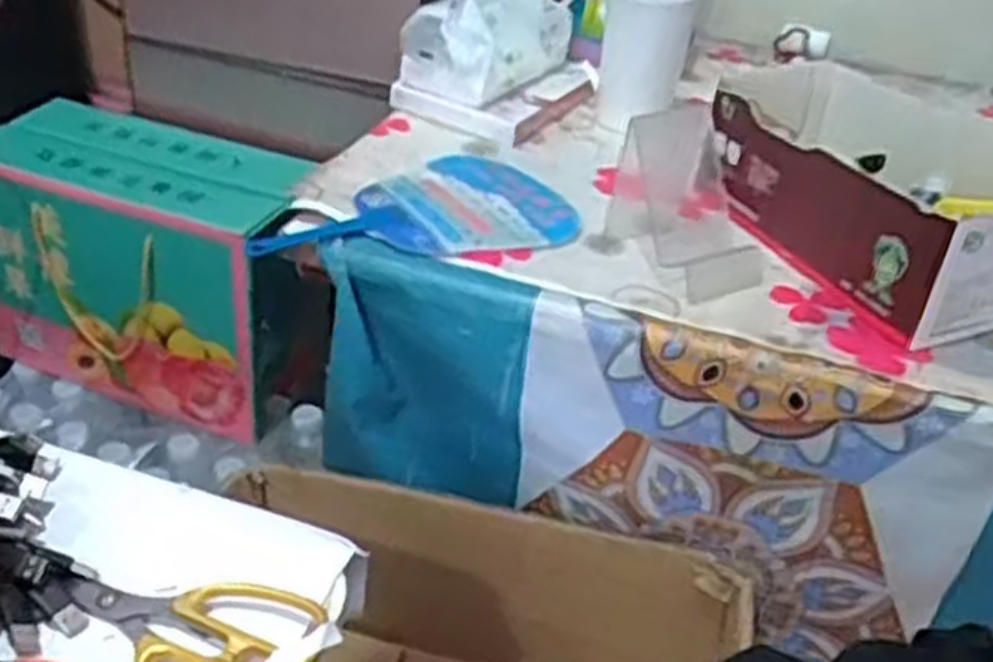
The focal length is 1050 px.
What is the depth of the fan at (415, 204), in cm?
81.0
